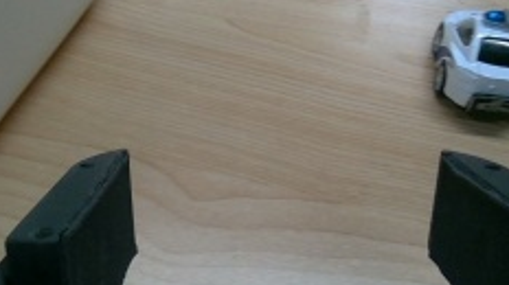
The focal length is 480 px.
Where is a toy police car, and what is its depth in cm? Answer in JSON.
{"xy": [492, 69], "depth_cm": 19.7}
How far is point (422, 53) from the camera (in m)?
0.242
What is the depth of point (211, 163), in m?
0.204
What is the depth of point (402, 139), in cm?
21.1
